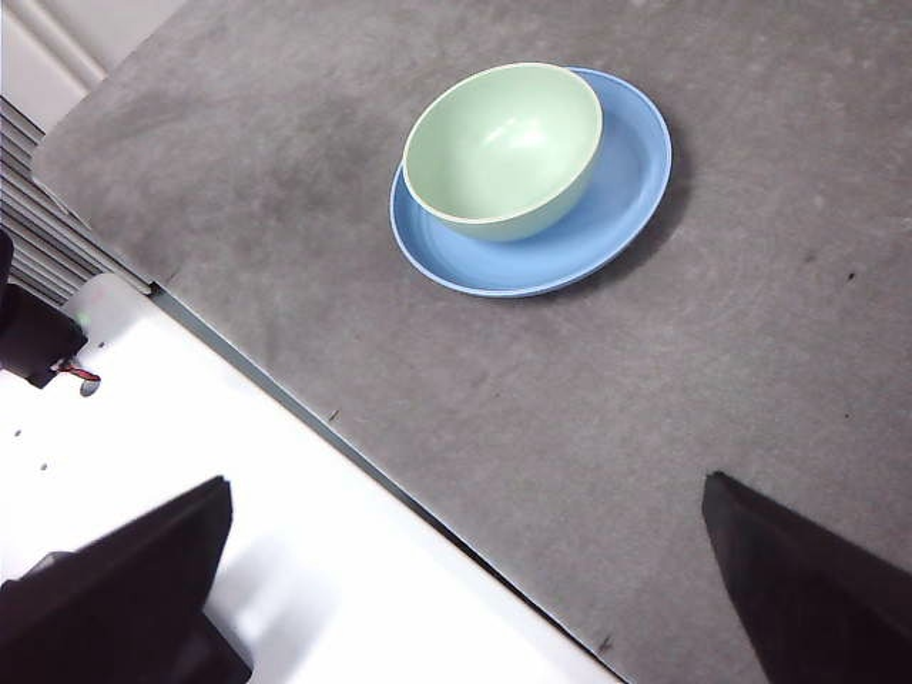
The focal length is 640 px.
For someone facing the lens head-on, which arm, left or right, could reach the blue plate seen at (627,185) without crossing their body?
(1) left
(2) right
1
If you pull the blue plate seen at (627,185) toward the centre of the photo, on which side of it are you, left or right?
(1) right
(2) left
2
